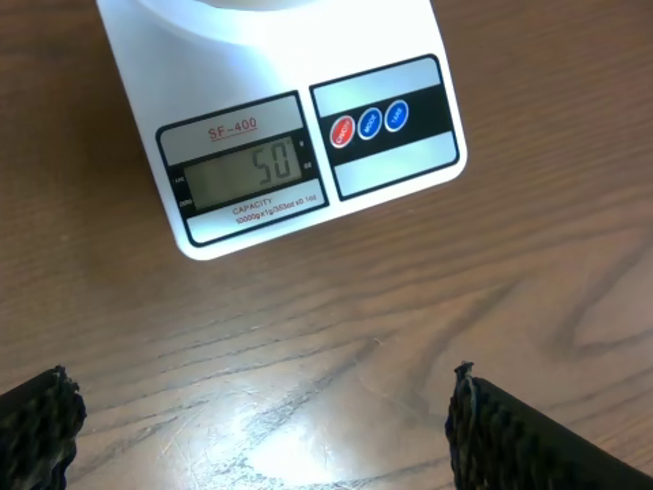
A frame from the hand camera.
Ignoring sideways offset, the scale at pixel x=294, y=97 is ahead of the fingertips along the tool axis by 14.2 cm.
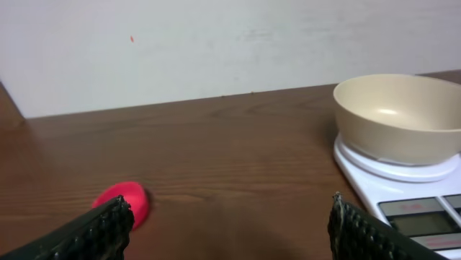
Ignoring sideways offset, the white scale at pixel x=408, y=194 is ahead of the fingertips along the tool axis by 13.6 cm.
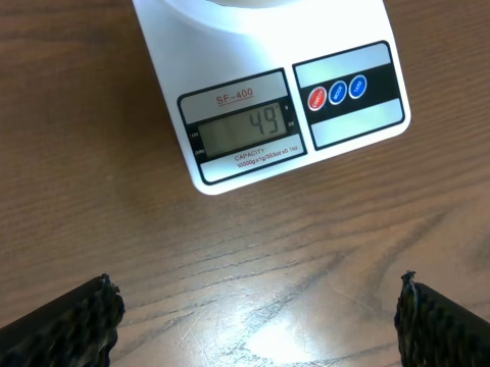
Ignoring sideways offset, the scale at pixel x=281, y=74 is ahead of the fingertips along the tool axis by 14.1 cm.
